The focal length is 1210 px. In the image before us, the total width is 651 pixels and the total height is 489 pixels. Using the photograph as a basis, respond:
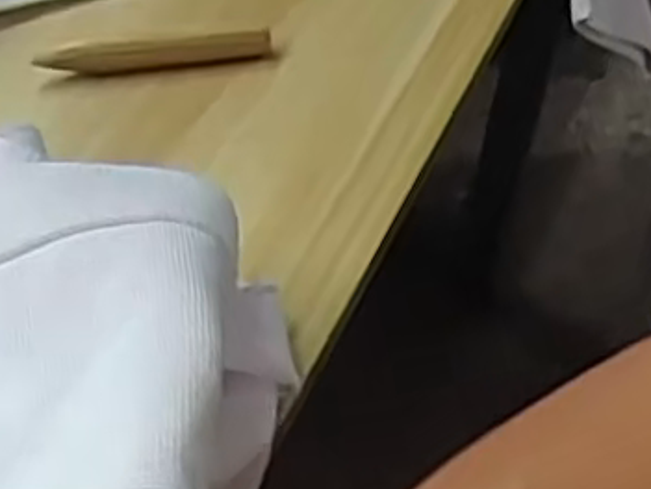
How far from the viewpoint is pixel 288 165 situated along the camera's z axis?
55.9 cm

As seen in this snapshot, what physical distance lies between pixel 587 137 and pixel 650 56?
1.03 m

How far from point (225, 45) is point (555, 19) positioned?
99.1 centimetres

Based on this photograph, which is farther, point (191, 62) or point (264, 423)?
point (191, 62)

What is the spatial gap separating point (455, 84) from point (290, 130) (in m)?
0.09

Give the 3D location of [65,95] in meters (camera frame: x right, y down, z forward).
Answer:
(-0.130, -0.075, 0.597)

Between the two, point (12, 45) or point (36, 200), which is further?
point (12, 45)

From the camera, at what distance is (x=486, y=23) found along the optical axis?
0.68 meters

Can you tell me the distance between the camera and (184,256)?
403mm

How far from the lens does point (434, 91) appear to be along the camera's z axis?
614mm

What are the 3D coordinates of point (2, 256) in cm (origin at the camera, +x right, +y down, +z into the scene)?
(-11.6, 0.4, 42.5)

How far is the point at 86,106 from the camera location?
0.59 m

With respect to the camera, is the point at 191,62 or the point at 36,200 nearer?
the point at 36,200

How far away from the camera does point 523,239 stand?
176.8cm

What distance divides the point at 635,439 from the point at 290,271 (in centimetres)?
23.0

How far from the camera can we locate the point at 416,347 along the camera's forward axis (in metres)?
1.46

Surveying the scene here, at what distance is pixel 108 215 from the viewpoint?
1.389 feet

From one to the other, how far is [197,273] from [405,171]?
19.5 cm

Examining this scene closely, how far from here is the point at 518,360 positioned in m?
1.47

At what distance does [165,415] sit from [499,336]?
1163 mm

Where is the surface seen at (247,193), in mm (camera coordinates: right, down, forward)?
(-35, -23, 544)
